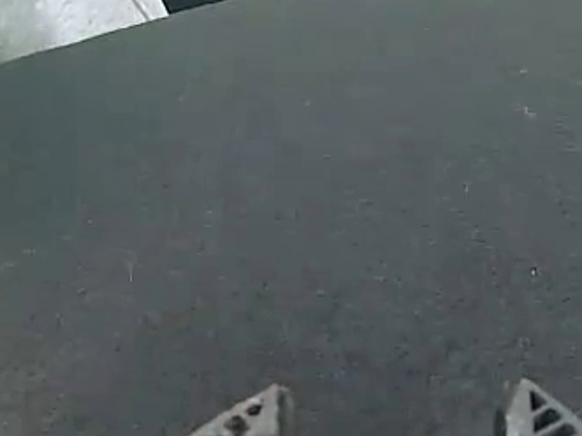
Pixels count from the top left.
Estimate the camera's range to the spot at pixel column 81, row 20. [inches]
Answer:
19.4 inches
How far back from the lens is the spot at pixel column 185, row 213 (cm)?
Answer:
28.5 centimetres
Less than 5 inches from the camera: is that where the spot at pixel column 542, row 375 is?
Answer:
no
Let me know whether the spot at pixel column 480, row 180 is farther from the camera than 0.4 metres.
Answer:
no
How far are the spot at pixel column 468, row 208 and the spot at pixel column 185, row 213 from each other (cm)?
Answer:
9.9 centimetres
